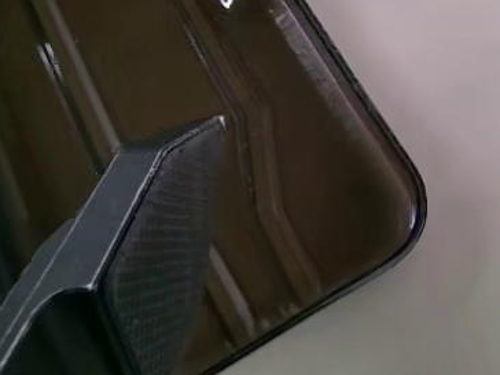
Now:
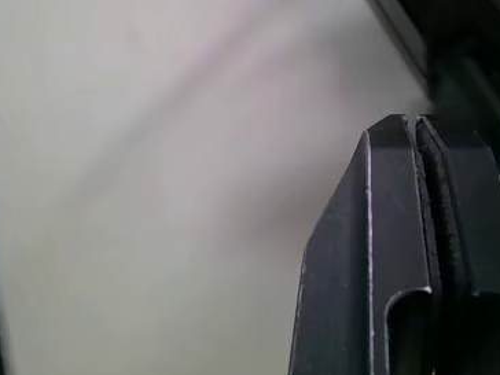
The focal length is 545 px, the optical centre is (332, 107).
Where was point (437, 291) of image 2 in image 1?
on the gripper
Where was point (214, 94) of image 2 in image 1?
out of view
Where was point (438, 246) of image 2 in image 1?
on the gripper
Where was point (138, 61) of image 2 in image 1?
out of view
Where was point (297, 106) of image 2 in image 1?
out of view
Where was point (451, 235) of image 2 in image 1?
on the gripper
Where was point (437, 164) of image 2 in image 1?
on the gripper
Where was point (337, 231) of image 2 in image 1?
on the gripper
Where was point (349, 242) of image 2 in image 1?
on the gripper
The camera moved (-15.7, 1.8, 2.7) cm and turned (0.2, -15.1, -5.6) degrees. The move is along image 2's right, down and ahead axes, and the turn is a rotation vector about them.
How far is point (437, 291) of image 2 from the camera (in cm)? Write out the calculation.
In image 1: it moves with the camera, so can't triangulate
Depth ~ 5.9 cm
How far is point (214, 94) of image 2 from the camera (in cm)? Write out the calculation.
In image 1: out of view, so can't triangulate
Depth ~ 14.8 cm
